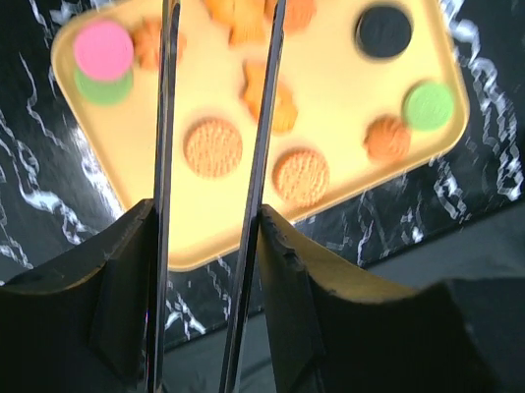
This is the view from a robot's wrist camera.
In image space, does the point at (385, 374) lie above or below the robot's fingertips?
Below
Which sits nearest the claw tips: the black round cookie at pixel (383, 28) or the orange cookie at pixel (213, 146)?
The orange cookie
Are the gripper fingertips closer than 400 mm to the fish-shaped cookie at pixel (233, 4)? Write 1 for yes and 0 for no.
1
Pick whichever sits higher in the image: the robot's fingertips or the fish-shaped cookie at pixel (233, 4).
The fish-shaped cookie at pixel (233, 4)
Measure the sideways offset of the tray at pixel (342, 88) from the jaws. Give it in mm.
112 mm to the right
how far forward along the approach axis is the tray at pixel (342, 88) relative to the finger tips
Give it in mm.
Approx. 177 mm
